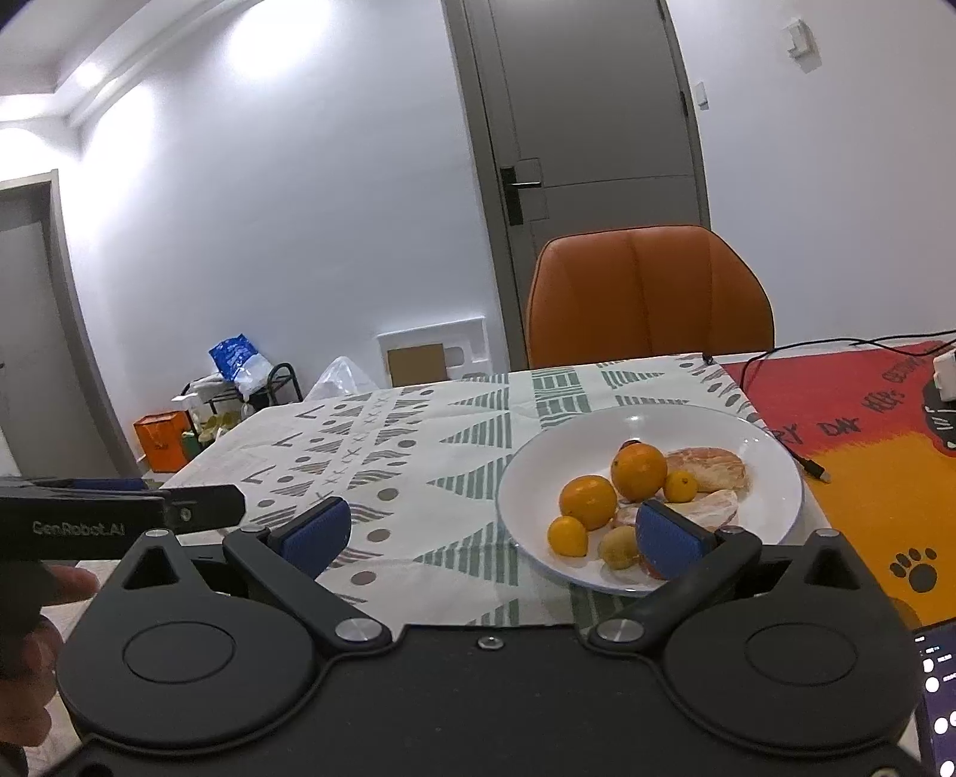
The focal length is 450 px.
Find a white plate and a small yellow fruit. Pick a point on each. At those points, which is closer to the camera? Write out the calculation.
White plate: pixel (582, 446), depth ≈ 35.5 cm
Small yellow fruit: pixel (566, 532), depth ≈ 26.2 cm
Compare the depths: 26.2 < 35.5
Closer: small yellow fruit
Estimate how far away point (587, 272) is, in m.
0.781
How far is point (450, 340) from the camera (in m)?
1.814
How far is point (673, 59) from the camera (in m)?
1.292
